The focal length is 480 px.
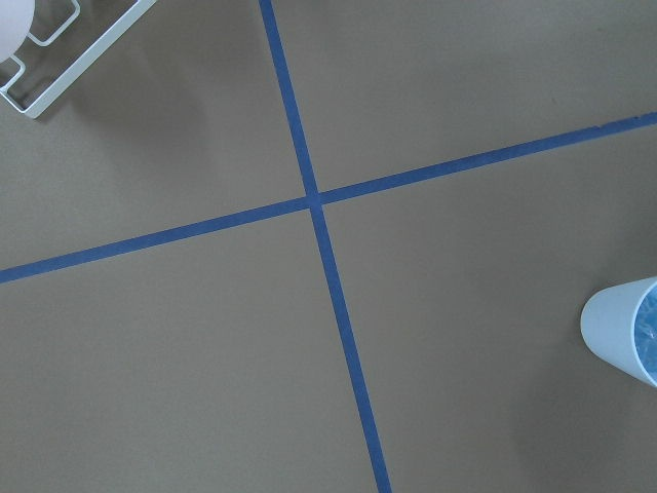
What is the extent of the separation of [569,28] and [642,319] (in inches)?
9.25

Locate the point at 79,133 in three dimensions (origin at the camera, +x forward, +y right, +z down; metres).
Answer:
(0.384, -0.201, -0.094)

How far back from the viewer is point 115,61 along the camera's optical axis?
0.39 meters

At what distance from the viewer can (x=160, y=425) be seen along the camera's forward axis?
368 mm

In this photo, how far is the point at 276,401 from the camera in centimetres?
36.8

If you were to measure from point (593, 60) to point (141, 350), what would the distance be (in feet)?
1.40

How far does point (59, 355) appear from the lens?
372mm

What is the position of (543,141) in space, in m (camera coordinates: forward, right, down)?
(0.378, 0.170, -0.085)

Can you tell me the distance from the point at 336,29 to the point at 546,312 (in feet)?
0.92

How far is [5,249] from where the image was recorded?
0.38 meters

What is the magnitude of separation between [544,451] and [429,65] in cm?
31.3

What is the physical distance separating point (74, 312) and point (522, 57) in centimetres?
40.9

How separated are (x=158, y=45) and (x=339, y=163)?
0.579ft

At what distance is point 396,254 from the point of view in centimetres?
37.4

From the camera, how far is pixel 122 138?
1.258 feet

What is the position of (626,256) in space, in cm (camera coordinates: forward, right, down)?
(37.1, 23.2, 0.5)

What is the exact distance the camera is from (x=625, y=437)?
362 mm

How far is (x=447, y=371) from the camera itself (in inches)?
14.46
